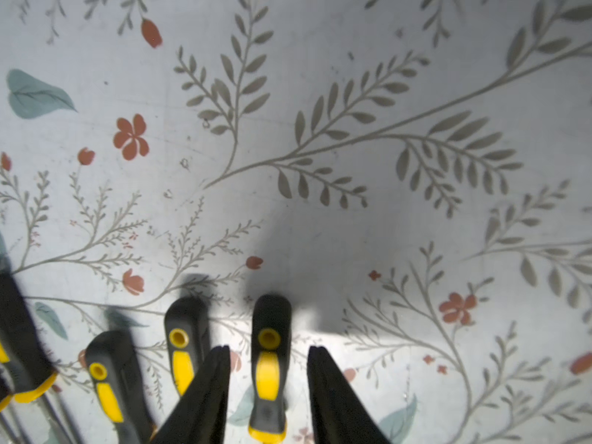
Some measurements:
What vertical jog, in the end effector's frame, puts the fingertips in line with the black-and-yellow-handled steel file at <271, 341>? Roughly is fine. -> up by 8 mm
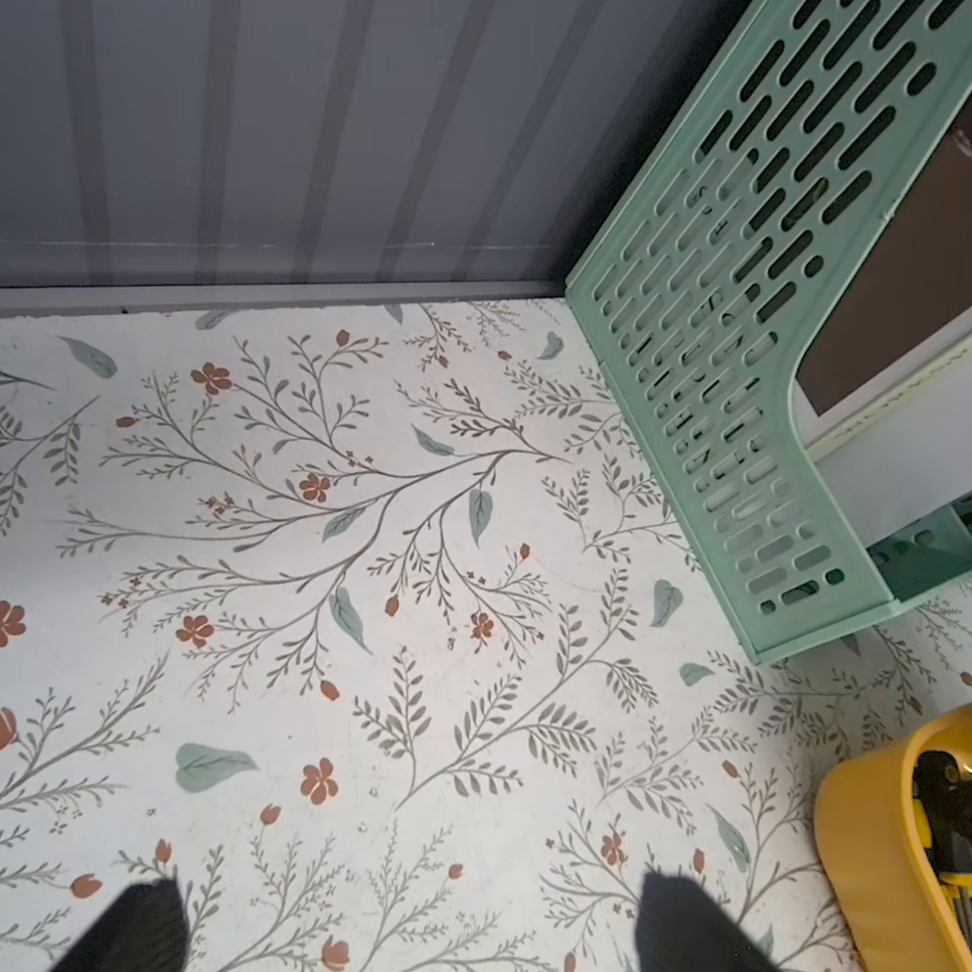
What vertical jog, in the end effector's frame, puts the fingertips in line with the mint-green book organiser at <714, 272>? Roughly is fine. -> up by 41 mm
